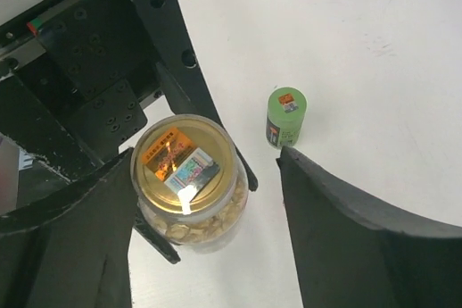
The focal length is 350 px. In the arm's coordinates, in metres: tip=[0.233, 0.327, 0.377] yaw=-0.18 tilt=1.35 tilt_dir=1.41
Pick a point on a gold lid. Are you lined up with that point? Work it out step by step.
Gold lid: at (210, 137)
Spot straight below the gripper: (210, 155)
Offset right in the picture: about 0.002 m
Offset up in the picture: about 0.000 m
Picture right, in the arm's axes = (cos(yaw), sin(yaw)) = (cos(-0.18), sin(-0.18)) = (0.984, -0.179)
Picture up, in the arm's axes = (-sin(yaw), cos(yaw)) = (0.179, 0.984)
Move = offset right * picture right + offset up * picture up = 0.002 * (0.984, -0.179) + 0.000 * (0.179, 0.984) = (0.002, 0.000) m
New position = tip + move = (0.233, 0.327) + (0.002, 0.000) = (0.235, 0.327) m
Distance to move = sqrt(0.002^2 + 0.000^2) = 0.002 m
Lined up (within 0.02 m)? 0.002 < 0.02, so yes
